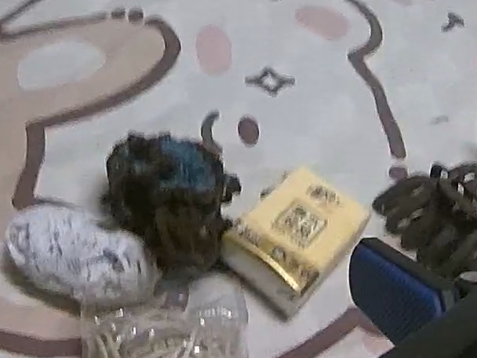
### Would sliding the white speckled pouch near (78, 252) a little leftward in the image bring it nearer to the dark blue-brown scrunchie near (170, 188)?
no

### To move the view from the dark blue-brown scrunchie near (170, 188) over to the white speckled pouch near (78, 252), should the frame pan left or right?
left

### A graduated filter darkens the photo progressively toward its top edge. Which of the dark blue-brown scrunchie near (170, 188) or the white speckled pouch near (78, 252) gets darkened more?
the dark blue-brown scrunchie

